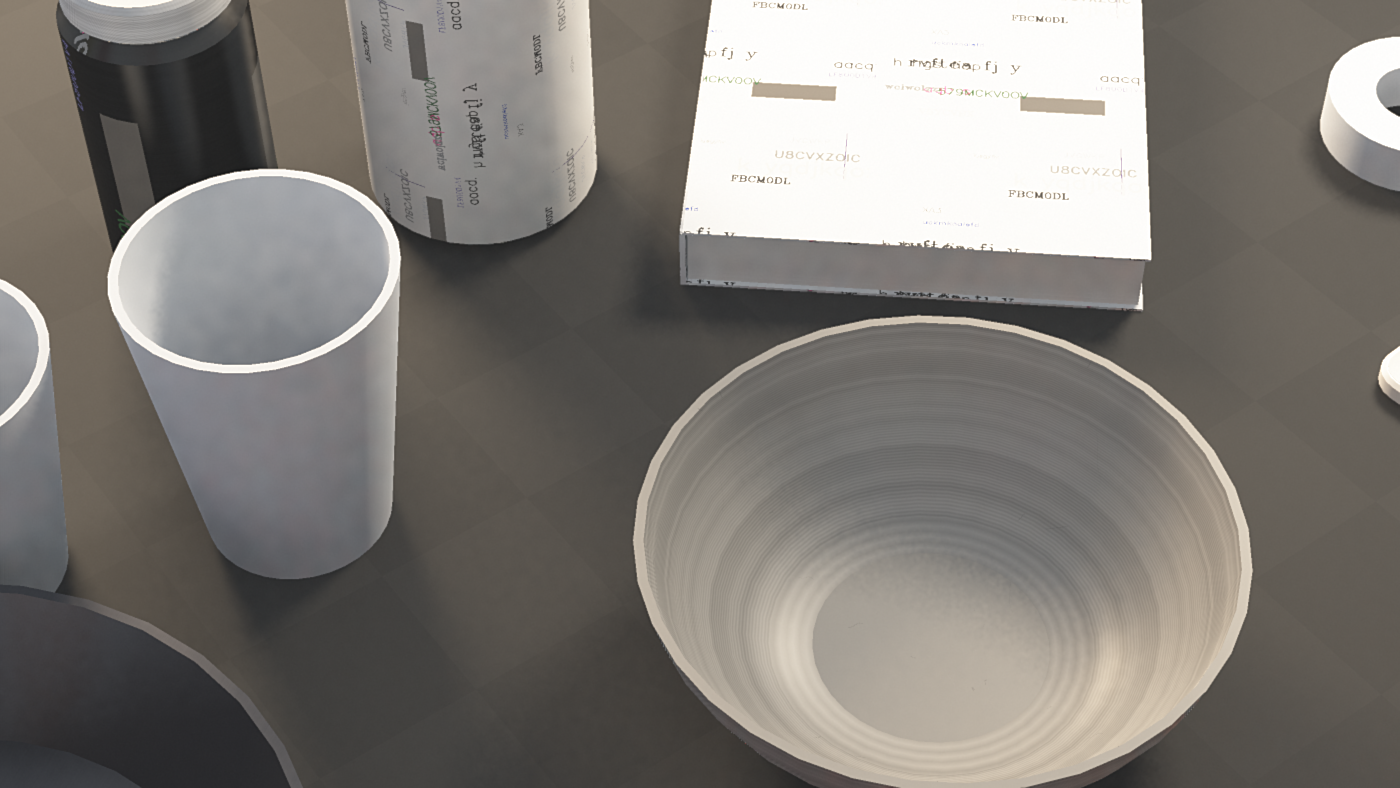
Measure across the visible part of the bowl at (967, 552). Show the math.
Physical size ~ 17.9 cm
Endpoints: (635, 552), (1250, 552)
Size in the image = 1250 - 635 = 615 px
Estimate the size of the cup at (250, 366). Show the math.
Physical size ~ 12.7 cm
Endpoints: (244, 568), (257, 170)
Size in the image = sqrt((257 - 244)**2 + (568 - 170)**2) = 398 px
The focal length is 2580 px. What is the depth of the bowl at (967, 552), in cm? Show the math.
Depth = focal length * physical size / size in the image = 2580 * 17.9 / 615 = 75.1 cm
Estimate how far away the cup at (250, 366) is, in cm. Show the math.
Depth = focal length * physical size / size in the image = 2580 * 12.7 / 398 = 82.3 cm
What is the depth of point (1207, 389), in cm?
87.0
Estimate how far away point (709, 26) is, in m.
0.97
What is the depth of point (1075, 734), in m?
0.76
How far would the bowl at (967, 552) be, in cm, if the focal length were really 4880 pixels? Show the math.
Depth = focal length * physical size / size in the image = 4880 * 17.9 / 615 = 142.0 cm
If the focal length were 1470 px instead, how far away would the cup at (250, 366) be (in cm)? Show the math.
Depth = focal length * physical size / size in the image = 1470 * 12.7 / 398 = 46.9 cm
